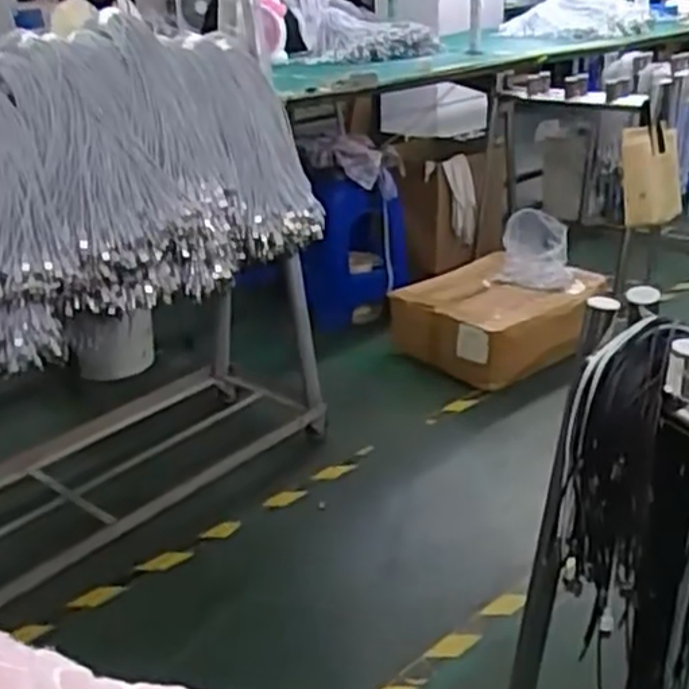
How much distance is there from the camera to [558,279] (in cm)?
259.9

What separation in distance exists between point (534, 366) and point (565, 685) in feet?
3.842

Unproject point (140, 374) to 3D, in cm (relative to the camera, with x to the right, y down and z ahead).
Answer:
(-65.5, 9.5, 266.7)

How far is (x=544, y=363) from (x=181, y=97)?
1.273 m

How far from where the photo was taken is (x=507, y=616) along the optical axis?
1.599m

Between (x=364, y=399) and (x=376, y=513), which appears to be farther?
(x=364, y=399)

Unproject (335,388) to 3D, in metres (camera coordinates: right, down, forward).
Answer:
(-0.028, 0.127, 2.396)

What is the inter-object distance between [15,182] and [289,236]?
0.563 m

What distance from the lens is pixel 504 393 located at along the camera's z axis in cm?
240.8

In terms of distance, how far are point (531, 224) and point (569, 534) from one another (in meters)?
1.686

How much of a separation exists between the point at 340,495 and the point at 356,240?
115.1 cm

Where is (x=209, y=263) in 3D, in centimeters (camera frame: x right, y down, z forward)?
(-27.1, -16.2, 166.4)

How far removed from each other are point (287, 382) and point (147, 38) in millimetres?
985

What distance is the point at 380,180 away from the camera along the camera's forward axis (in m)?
2.740

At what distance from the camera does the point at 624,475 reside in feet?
3.225

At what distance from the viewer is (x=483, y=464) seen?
216.9 cm

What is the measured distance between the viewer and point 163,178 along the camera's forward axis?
59.51 inches

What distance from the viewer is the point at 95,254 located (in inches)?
57.33

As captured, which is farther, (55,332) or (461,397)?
(461,397)

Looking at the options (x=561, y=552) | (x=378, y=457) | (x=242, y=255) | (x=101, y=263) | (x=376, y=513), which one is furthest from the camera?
(x=378, y=457)

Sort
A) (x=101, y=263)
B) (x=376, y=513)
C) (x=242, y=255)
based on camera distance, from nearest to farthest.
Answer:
1. (x=101, y=263)
2. (x=242, y=255)
3. (x=376, y=513)

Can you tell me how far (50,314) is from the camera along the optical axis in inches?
59.49

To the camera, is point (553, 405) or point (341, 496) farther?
point (553, 405)
